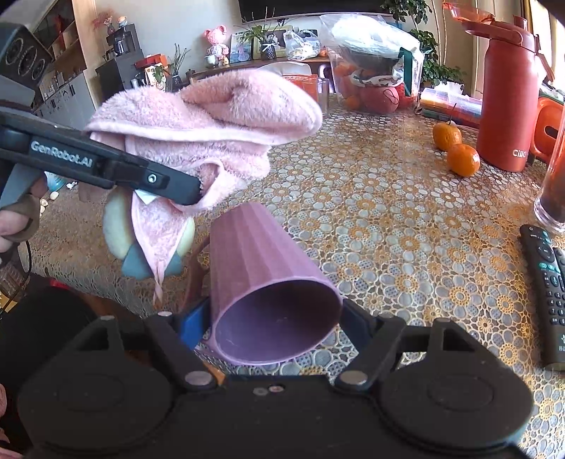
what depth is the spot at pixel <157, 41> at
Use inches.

72.5 in, roughly.

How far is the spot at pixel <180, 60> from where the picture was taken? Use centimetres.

Estimated at 194.6 cm.

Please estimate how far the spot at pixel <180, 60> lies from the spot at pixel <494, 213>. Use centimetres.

Roughly 268.1 cm.

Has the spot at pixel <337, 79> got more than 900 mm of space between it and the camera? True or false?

false

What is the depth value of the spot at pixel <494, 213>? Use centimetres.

The camera is 23.1 cm from the spot at pixel <494, 213>.

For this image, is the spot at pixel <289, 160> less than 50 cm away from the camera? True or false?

true

